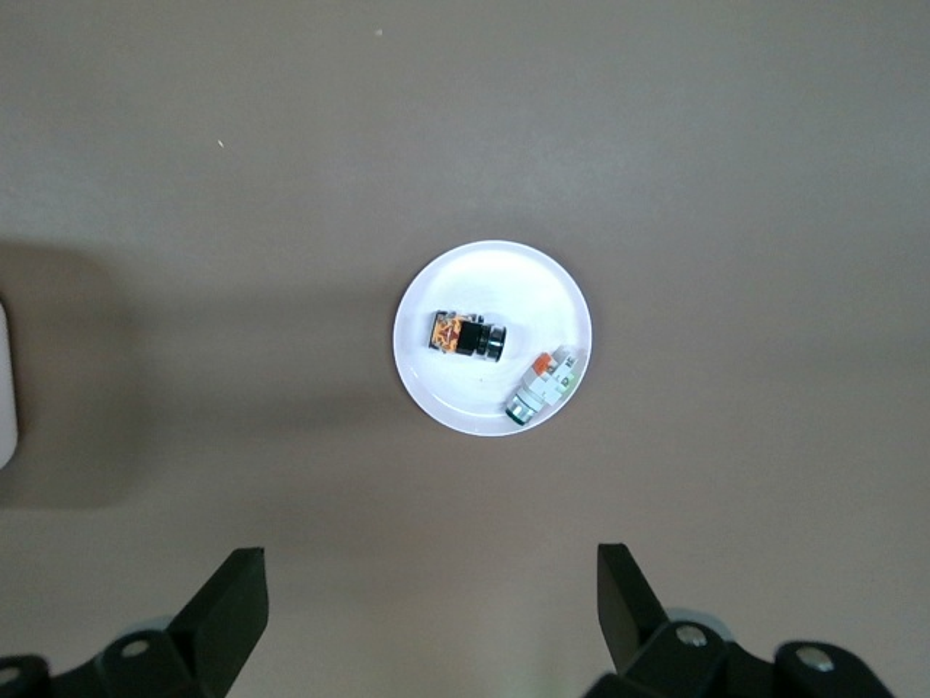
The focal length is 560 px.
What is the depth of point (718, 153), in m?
0.512
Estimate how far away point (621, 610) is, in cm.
12.3
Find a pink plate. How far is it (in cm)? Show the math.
Pixel: (494, 277)
Edges: (393, 338), (592, 338)
Size in the image = 592 - 393 = 199 px
True size: about 18.6 cm
Distance = focal length * true size / size in the image = 560 * 18.6 / 199 = 52.3 cm
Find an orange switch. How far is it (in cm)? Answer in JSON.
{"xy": [468, 336], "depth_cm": 50.9}
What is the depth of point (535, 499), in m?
0.577
